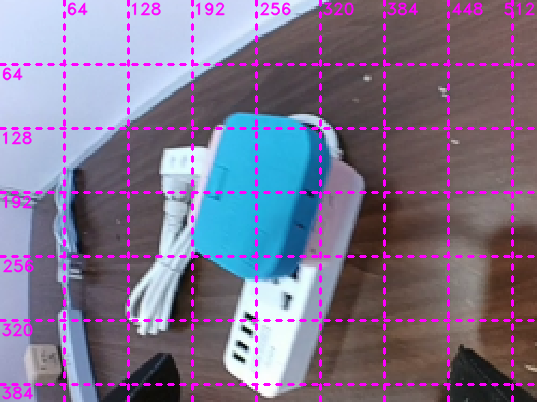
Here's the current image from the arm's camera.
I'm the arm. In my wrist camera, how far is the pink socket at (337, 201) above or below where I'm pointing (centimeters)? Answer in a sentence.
In the end effector's frame, the pink socket at (337, 201)'s up/down displacement from the approach line is 0.5 centimeters up.

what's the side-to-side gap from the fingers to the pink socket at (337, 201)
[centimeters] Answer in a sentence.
In the left-right direction, the pink socket at (337, 201) is displaced from the claw by 1.3 centimeters to the right.

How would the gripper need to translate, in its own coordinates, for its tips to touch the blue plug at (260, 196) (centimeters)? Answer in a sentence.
To touch the blue plug at (260, 196), the robot must shift its gripper 2.0 centimeters to the left, 3.1 centimeters up and 5.8 centimeters forward.

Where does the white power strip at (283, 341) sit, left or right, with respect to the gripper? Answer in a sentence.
Relative to the gripper, the white power strip at (283, 341) is on the left.

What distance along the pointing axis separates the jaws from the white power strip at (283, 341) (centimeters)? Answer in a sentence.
The gripper's remaining advance to be level with the white power strip at (283, 341) is 8.5 centimeters.

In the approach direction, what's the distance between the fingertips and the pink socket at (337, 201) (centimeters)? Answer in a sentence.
Counting only the direction the gripper points, the pink socket at (337, 201) is ahead of the jaw tips by 10.8 centimeters.

